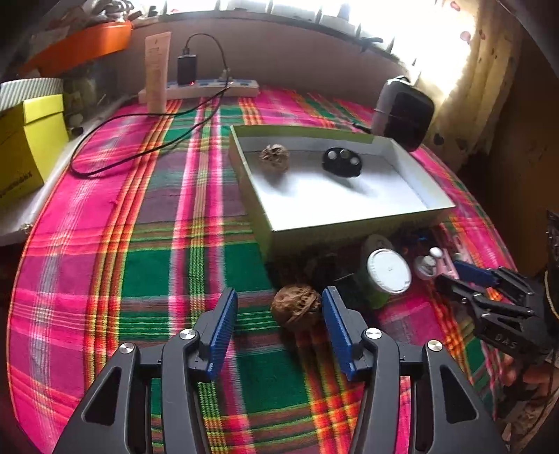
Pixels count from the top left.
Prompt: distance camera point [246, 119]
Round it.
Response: 11 in

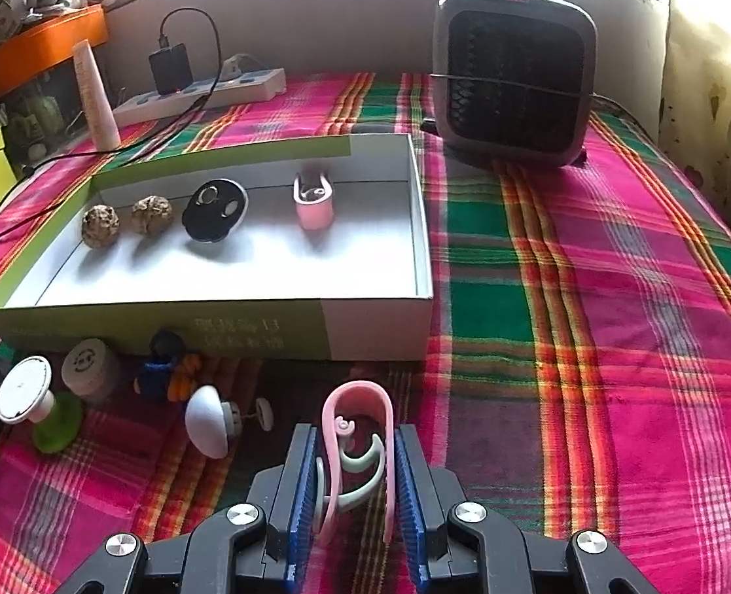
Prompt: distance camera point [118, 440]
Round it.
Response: 5 in

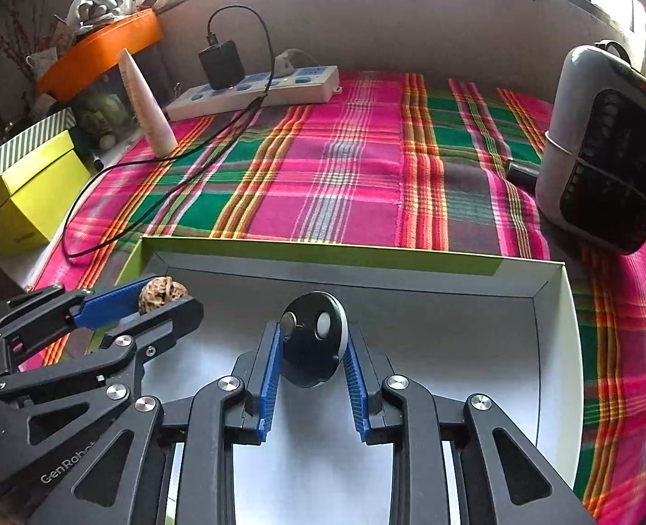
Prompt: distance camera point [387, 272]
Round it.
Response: 5 in

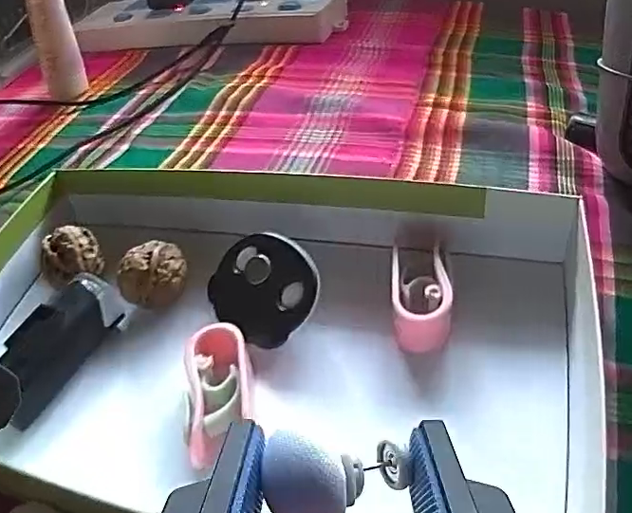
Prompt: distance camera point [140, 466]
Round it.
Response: 7 in

